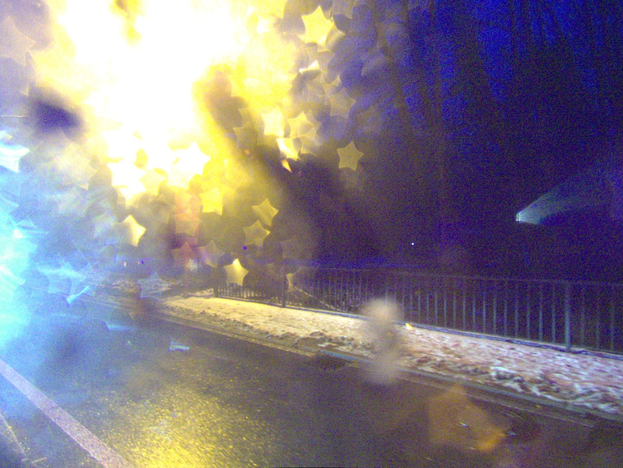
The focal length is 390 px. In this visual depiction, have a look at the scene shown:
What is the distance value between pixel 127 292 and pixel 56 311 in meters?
3.36

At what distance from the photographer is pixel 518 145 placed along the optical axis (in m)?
20.9

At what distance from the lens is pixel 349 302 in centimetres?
1305

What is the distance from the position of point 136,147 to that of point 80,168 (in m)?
72.1

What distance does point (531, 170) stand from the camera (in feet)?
67.6

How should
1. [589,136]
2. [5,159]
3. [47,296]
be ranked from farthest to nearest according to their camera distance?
1. [5,159]
2. [589,136]
3. [47,296]

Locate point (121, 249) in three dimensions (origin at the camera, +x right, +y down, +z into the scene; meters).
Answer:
(-24.64, 1.94, 50.65)

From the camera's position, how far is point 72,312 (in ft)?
29.0

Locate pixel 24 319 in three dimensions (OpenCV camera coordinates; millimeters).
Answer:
(-5787, 1679, 7909)

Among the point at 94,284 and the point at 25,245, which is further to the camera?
the point at 25,245

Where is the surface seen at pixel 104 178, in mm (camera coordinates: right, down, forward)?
(-39750, -10289, 74860)

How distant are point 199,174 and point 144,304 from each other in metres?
3.83

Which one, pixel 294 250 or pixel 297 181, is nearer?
pixel 297 181

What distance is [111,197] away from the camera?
3053 inches

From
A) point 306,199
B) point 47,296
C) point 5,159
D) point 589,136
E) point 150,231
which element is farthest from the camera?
point 150,231

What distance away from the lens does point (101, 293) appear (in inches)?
491

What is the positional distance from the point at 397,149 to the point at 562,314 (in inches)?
440

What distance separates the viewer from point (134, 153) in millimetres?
13785

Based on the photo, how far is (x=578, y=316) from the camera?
1911cm

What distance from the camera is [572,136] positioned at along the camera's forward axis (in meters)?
19.0

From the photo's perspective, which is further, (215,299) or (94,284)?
(94,284)

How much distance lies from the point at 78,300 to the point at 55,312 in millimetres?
2091

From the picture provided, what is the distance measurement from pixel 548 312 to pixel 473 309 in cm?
407
